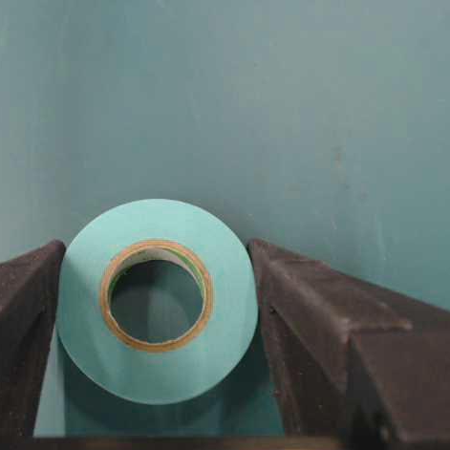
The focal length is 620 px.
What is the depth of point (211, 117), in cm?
18.7
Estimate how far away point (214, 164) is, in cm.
18.3
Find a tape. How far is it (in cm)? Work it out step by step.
Location: (176, 370)
Edge pixels: (149, 403), (167, 200)
Size in pixels = sqrt((167 - 149)^2 + (403 - 200)^2) = 204 px
True size ≈ 5.3 cm
Depth = focal length * true size / size in pixels = 620 * 5.3 / 204 = 16.1 cm
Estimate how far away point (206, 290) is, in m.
0.156
